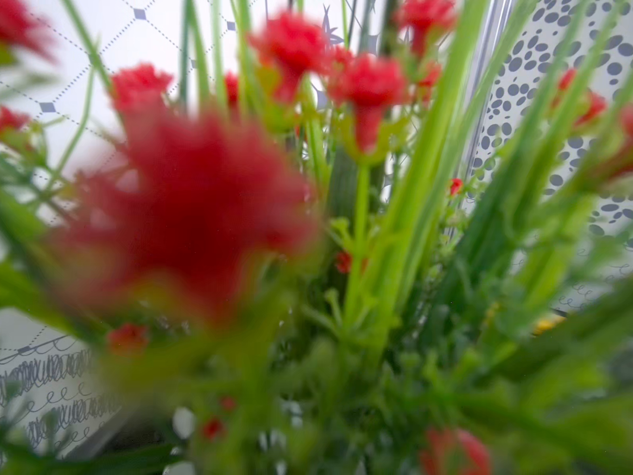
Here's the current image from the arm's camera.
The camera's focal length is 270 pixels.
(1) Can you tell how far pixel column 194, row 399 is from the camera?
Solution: Roughly 0.069 meters
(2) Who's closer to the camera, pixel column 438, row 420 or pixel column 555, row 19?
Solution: Pixel column 438, row 420
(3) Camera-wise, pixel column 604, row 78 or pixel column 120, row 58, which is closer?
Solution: Pixel column 120, row 58
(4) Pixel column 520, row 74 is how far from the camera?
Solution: Roughly 0.415 meters
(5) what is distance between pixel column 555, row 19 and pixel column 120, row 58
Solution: Roughly 0.545 meters
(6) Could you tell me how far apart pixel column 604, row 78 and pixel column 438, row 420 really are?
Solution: Roughly 0.494 meters
